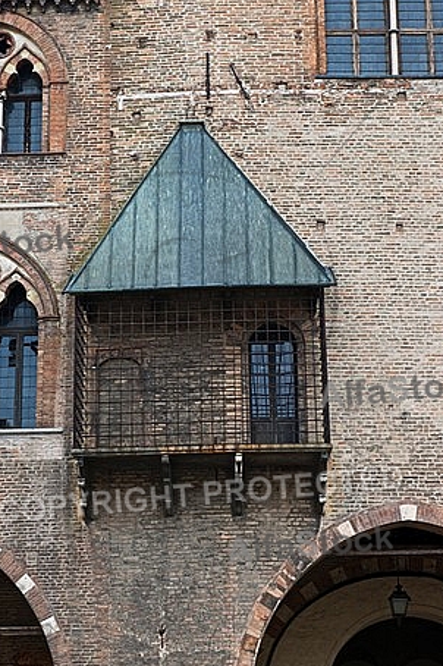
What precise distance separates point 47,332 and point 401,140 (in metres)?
6.30

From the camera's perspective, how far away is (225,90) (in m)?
21.7

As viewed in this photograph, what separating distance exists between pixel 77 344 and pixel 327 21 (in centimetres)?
693

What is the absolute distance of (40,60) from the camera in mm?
21884

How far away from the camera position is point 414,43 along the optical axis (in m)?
22.1

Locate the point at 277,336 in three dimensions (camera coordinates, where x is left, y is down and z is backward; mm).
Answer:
(-853, 55, -20397)

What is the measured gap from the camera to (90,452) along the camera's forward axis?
19.2 m

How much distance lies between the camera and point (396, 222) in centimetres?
2088

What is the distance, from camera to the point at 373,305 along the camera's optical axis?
2045 centimetres

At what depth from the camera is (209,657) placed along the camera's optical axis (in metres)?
18.9

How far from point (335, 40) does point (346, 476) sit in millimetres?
7327

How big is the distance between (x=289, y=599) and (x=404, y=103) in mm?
8301

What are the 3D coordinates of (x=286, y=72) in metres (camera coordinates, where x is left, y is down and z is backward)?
(-1.05, -4.19, -21.70)

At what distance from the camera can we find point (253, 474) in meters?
19.6

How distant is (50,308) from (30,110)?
139 inches

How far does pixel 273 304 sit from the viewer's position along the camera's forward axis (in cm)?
2022

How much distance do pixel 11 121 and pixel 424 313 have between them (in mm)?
7352

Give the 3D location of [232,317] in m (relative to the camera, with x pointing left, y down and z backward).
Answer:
(-0.16, -0.23, -20.13)
